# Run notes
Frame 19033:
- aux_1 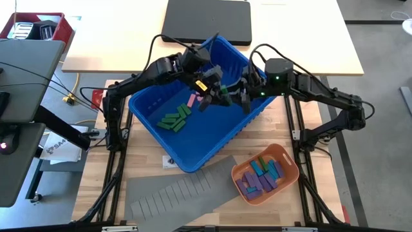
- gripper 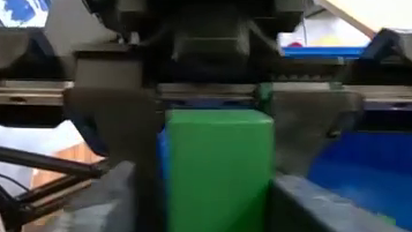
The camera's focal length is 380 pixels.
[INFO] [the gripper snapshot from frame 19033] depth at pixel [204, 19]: 5.0 inches.
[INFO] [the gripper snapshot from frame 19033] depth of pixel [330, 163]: 22.9 inches.
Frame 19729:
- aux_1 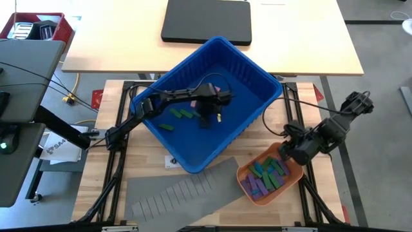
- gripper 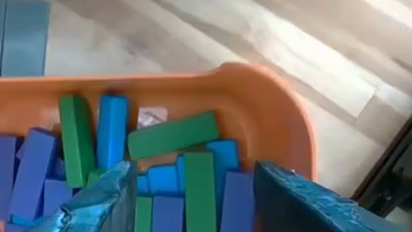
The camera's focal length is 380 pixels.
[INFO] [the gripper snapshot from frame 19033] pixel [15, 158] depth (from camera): 24.5 inches.
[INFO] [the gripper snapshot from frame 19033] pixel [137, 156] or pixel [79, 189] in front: Pixel [137, 156].
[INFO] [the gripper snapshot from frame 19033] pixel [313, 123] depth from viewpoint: 5.0 inches.
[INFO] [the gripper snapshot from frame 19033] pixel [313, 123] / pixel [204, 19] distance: 2.0 inches.
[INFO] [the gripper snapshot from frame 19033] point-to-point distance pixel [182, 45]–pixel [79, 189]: 26.7 inches.
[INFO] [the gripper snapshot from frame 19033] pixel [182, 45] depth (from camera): 4.9 inches.
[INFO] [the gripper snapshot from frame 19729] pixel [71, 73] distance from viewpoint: 12.6 inches.
